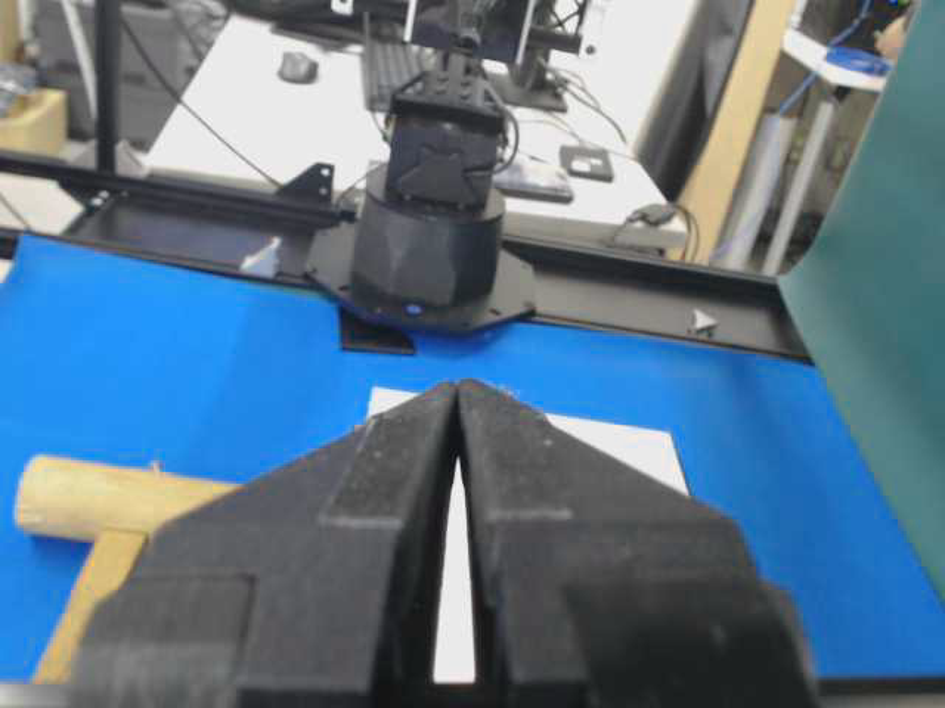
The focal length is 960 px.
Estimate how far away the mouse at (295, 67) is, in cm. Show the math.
True size ~ 6.0 cm
Opposite edges: (278, 67), (318, 67)
Apparent size = 318 - 278 = 40 px
Distance from the camera = focal length * true size / apparent size = 960 * 6.0 / 40 = 144.0 cm
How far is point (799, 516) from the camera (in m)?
0.644
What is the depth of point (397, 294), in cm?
76.0
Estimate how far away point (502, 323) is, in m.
0.803
